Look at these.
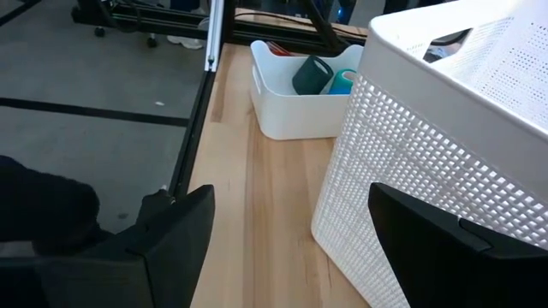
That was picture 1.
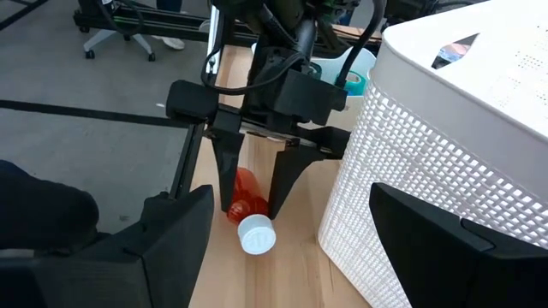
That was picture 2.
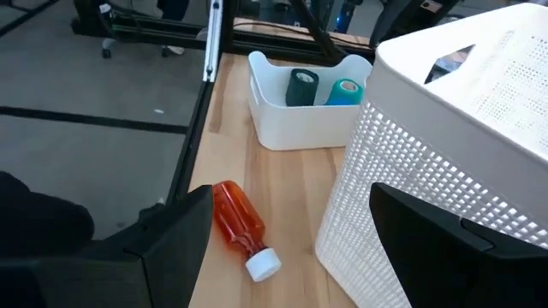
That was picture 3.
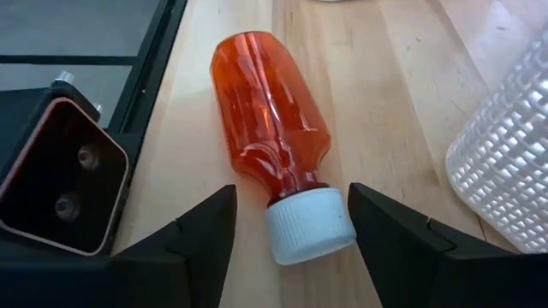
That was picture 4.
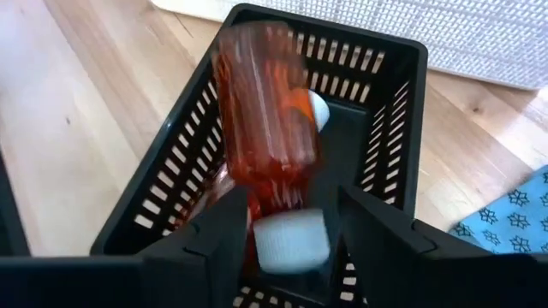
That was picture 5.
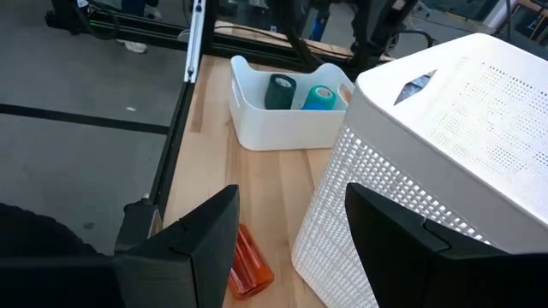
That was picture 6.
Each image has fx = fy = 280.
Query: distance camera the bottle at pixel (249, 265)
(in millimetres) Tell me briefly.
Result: I'd estimate 264 mm.
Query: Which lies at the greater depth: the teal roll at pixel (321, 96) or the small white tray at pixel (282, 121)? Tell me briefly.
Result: The teal roll is further away.
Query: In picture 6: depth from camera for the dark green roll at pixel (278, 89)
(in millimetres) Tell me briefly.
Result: It's roughly 446 mm from the lens.
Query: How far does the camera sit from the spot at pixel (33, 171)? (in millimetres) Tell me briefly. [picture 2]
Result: 1228 mm or so.
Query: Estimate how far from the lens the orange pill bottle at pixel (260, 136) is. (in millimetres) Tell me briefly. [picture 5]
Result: I'd say 103 mm.
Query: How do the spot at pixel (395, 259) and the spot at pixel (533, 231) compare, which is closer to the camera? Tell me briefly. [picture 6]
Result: That would be the spot at pixel (395, 259).
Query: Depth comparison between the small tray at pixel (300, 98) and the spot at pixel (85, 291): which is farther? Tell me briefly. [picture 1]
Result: The small tray at pixel (300, 98) is farther.
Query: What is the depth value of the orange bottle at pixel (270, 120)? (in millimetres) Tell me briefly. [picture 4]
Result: The depth is 108 mm.
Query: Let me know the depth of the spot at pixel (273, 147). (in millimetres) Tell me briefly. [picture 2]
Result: The spot at pixel (273, 147) sits about 377 mm away.
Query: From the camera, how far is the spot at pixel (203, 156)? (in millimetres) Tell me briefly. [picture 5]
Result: 150 mm from the camera.
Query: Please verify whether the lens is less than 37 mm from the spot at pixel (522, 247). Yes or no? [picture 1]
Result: no
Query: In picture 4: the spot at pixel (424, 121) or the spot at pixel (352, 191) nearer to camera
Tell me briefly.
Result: That's the spot at pixel (352, 191).
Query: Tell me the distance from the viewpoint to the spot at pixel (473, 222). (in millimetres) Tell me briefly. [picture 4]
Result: It's 117 mm away.
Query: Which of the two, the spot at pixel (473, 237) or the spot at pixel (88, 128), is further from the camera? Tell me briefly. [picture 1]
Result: That's the spot at pixel (88, 128).
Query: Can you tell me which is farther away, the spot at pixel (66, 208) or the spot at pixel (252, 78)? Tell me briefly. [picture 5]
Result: It's the spot at pixel (66, 208).
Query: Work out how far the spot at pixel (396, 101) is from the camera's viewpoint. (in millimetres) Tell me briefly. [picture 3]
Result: That's 137 mm.
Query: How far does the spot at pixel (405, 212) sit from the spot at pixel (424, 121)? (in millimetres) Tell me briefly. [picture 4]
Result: approx 84 mm
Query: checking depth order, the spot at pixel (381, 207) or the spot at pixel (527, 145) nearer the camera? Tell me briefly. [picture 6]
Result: It's the spot at pixel (381, 207).
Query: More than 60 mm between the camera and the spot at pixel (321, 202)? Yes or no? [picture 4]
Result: yes
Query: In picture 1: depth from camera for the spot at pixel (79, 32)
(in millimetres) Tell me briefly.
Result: That's 2030 mm.
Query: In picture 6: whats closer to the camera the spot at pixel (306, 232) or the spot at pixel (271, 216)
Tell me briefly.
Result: The spot at pixel (306, 232) is the nearer one.
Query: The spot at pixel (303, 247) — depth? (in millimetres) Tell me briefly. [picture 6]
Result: Estimated at 266 mm.
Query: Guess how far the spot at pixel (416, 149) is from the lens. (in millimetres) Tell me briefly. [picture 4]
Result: About 137 mm from the camera.
